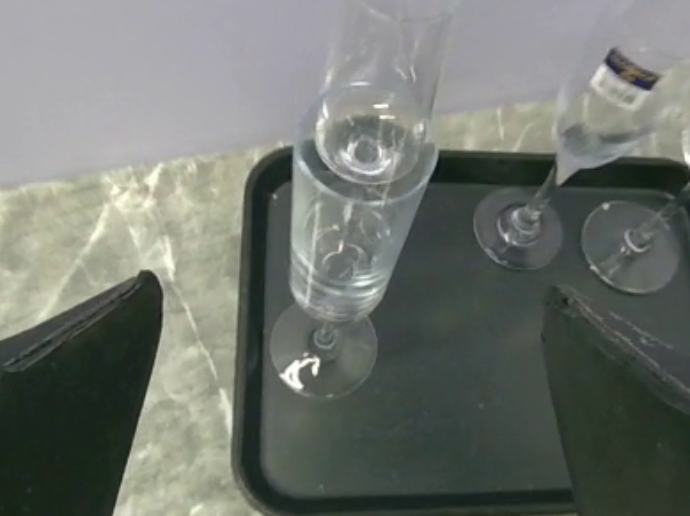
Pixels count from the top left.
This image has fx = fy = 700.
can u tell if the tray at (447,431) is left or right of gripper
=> right
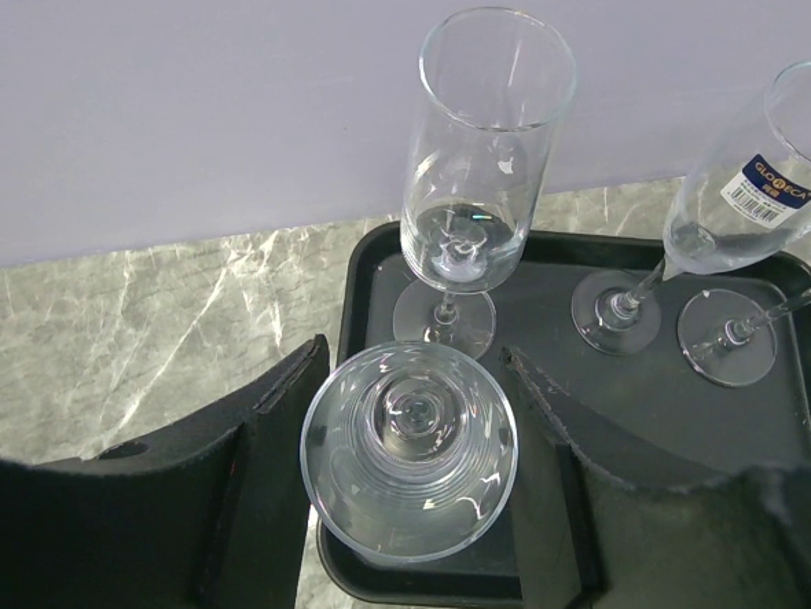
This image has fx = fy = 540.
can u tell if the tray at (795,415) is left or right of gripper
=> right
